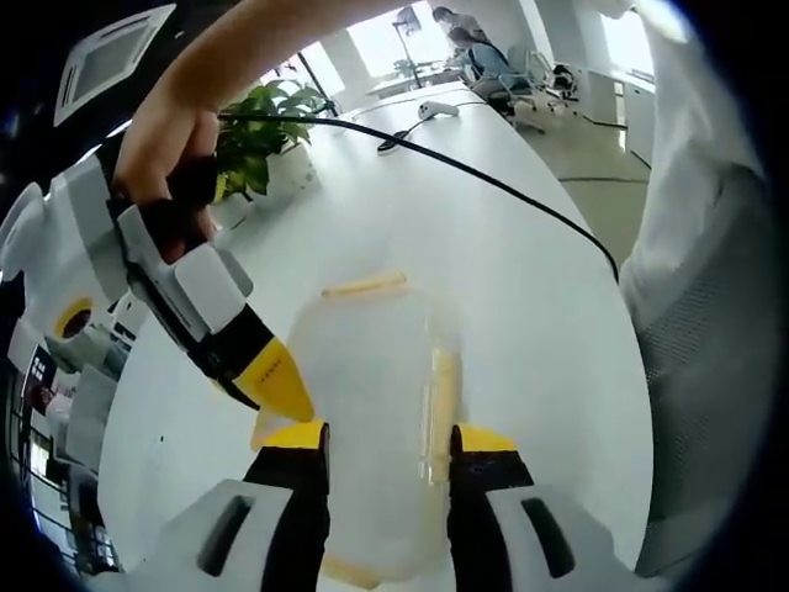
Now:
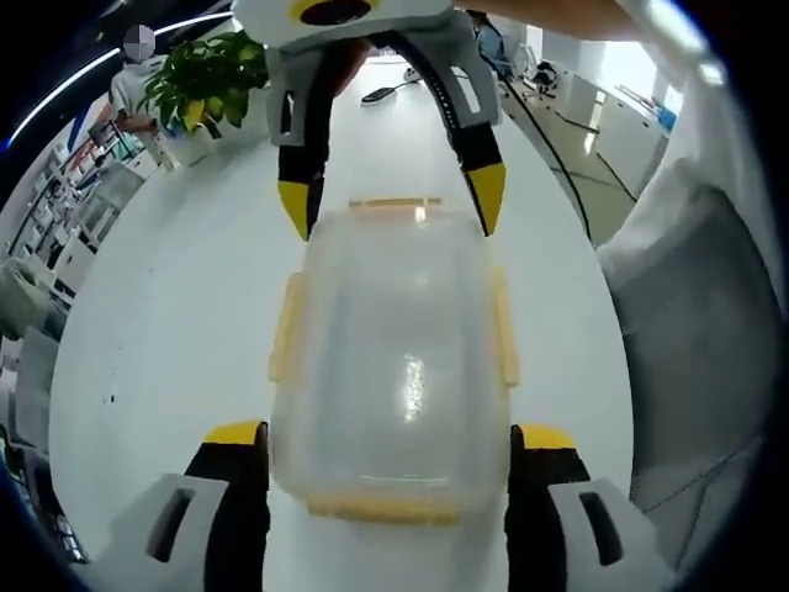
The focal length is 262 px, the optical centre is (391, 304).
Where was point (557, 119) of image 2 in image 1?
[586, 123]
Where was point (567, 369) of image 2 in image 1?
[569, 433]
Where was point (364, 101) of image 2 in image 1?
[380, 150]
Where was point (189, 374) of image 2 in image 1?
[225, 424]
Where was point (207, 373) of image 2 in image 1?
[239, 425]
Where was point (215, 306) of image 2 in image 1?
hidden
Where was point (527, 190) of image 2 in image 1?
[537, 224]
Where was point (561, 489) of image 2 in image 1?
on the gripper
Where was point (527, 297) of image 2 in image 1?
[527, 356]
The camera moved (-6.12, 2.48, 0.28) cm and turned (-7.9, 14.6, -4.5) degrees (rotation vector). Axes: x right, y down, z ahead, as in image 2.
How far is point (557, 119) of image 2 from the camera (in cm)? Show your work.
Same point in image 1: (586, 123)
Lens distortion: too large to triangulate
Depth ~ 218.5 cm
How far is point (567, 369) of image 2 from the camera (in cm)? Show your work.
Same point in image 1: (569, 433)
Lens distortion: too large to triangulate
Depth ~ 16.6 cm
